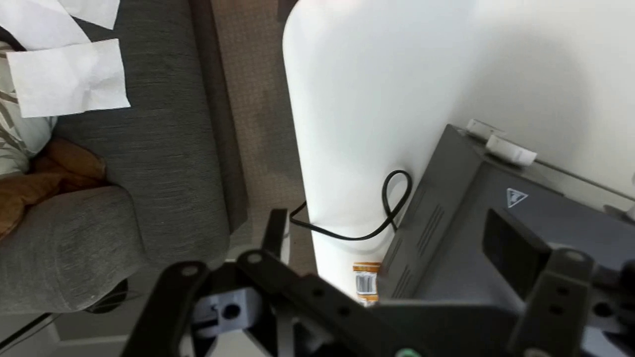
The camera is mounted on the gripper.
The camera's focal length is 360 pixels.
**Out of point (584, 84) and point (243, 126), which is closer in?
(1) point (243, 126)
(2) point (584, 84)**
2

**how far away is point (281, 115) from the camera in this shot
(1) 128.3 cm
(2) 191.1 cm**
1

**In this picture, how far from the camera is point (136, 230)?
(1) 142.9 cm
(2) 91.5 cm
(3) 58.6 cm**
2

